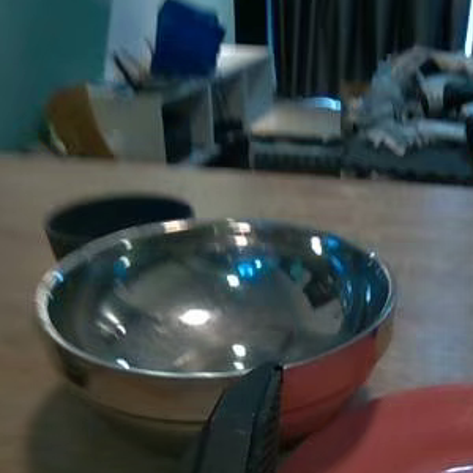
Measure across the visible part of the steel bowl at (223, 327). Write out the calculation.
Actual size ≈ 14.7 cm
Edges: (38, 319), (390, 335)
Size in the image = √((390 − 38)² + (335 − 319)²) = 352 px
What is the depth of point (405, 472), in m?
0.262
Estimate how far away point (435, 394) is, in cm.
29.9
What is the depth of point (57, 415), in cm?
31.5
